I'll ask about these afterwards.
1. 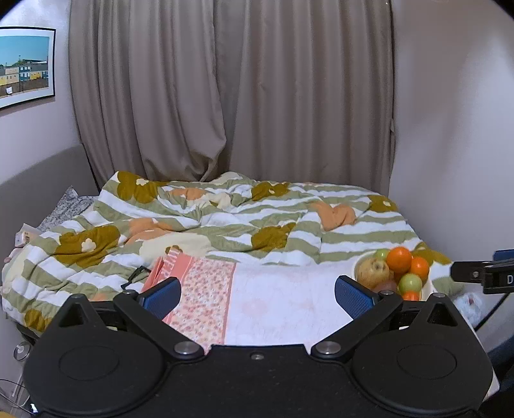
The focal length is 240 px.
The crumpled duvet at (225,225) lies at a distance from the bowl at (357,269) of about 670 millimeters.
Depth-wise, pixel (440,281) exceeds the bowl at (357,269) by 104 millimeters.
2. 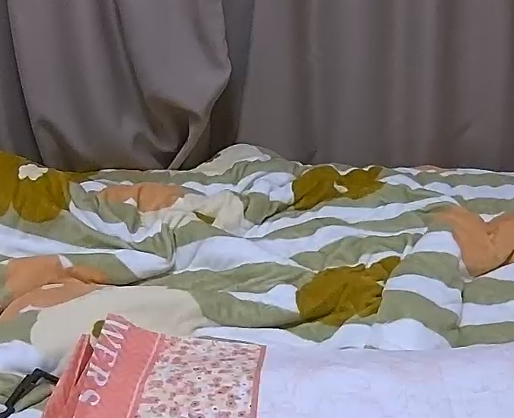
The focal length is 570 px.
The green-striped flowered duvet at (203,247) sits 1090 millimeters from the camera.
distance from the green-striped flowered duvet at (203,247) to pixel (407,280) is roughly 397 millimeters
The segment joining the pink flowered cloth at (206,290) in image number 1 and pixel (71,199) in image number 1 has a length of 1240 millimeters.
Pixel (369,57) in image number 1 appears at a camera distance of 1106 millimeters.
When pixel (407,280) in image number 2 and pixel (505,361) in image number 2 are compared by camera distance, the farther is pixel (407,280) in image number 2.
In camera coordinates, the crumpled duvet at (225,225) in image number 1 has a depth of 1047 millimeters.
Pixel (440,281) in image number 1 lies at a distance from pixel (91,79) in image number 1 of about 2127 millimeters.
